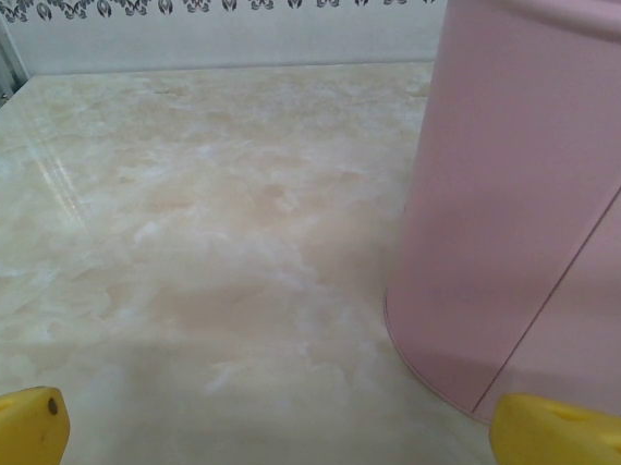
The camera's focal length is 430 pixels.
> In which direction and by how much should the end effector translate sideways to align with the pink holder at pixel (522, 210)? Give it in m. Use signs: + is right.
+0.057
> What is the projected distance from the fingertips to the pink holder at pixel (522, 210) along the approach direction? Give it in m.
0.026
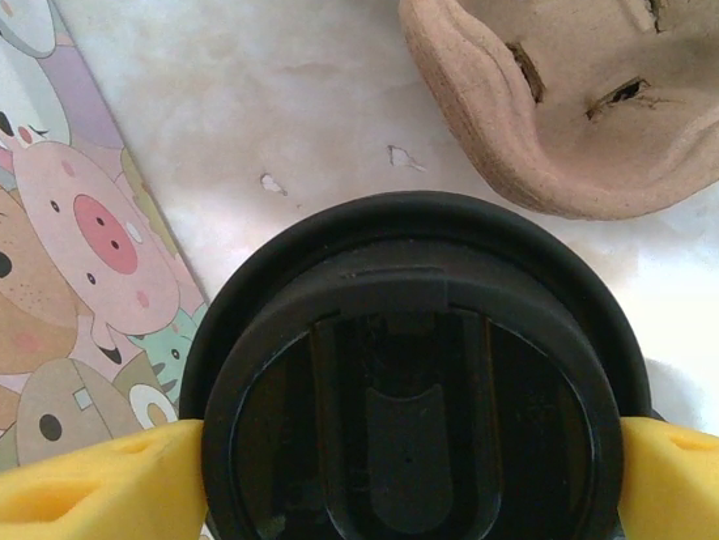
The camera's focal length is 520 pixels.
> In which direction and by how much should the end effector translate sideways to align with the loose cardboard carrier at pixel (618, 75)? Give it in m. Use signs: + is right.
+0.065
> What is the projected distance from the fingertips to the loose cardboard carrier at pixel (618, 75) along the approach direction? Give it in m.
0.098
